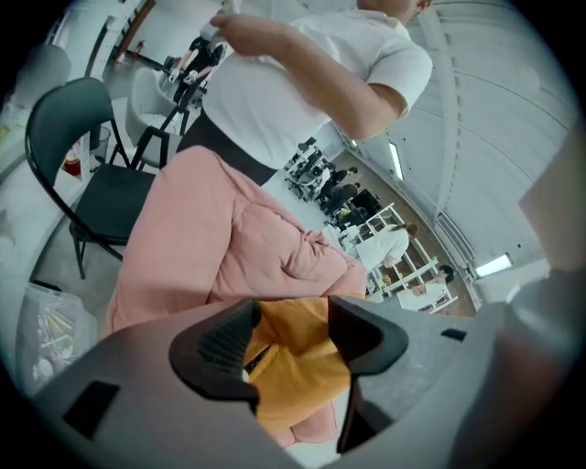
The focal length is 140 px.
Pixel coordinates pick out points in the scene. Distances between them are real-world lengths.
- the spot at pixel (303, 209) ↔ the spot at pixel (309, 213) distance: 0.7 ft
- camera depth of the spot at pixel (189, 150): 0.4 ft
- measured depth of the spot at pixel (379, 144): 11.3 ft
